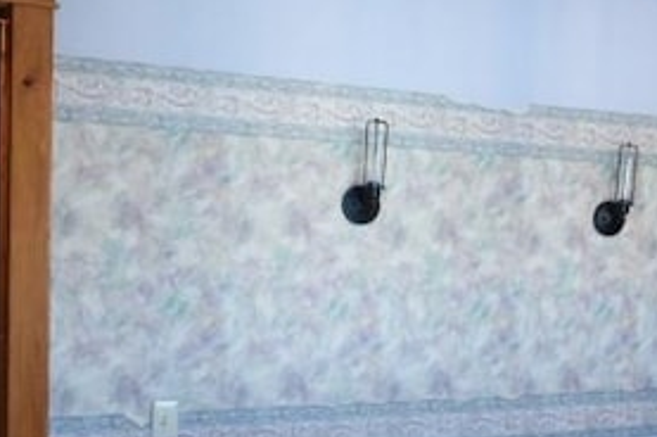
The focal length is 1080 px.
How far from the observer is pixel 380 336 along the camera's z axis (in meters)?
3.31

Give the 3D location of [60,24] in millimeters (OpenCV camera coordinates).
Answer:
(-700, -509, 3032)

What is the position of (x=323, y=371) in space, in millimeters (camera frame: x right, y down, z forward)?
(-13, 461, 3258)

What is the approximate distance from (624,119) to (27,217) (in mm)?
1940

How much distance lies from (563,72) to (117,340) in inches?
65.2

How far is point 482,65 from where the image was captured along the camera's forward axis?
3.44 m

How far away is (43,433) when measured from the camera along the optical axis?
2.98 meters

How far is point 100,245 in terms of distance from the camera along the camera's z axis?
9.99 ft

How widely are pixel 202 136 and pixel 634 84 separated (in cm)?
151

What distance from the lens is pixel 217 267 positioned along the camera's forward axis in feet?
10.3

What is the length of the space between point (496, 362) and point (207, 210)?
105 centimetres

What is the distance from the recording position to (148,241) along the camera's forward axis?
308 centimetres

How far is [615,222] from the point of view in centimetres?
358

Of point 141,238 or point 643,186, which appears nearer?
point 141,238

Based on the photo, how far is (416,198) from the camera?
334 cm

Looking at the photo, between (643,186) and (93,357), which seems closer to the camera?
(93,357)

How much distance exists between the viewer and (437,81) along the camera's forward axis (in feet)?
11.1

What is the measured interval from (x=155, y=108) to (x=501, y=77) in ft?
3.60

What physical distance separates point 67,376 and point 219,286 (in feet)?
1.55

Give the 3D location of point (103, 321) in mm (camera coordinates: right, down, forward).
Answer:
(-609, 286, 3054)
